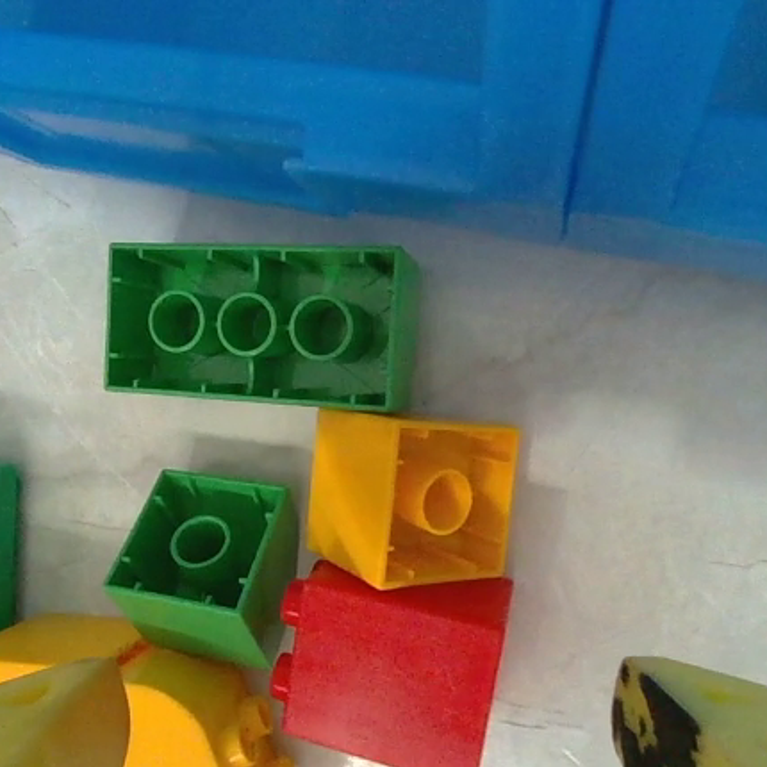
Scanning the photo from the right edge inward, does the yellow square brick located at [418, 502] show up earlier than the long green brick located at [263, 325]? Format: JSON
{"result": "yes"}

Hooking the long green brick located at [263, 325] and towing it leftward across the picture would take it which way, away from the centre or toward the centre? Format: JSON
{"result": "away from the centre"}

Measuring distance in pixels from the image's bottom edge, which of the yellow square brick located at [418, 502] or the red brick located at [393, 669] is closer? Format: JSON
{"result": "the red brick"}

